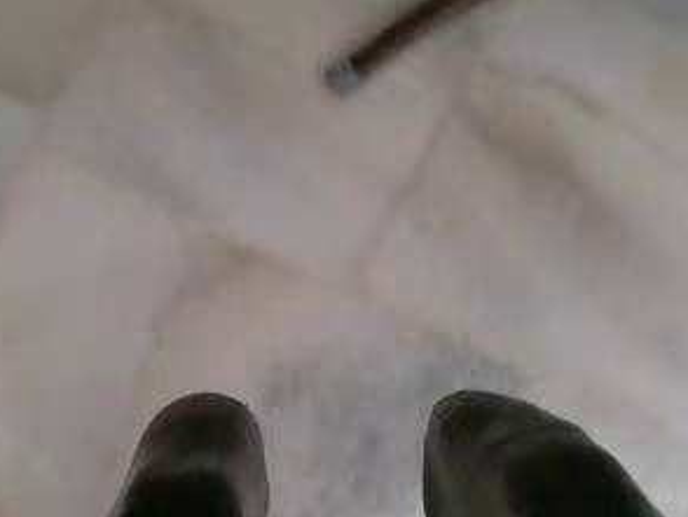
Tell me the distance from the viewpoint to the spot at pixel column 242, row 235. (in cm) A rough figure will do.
71
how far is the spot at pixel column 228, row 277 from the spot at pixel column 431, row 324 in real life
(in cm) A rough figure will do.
15
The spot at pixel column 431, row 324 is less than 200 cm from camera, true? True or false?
true
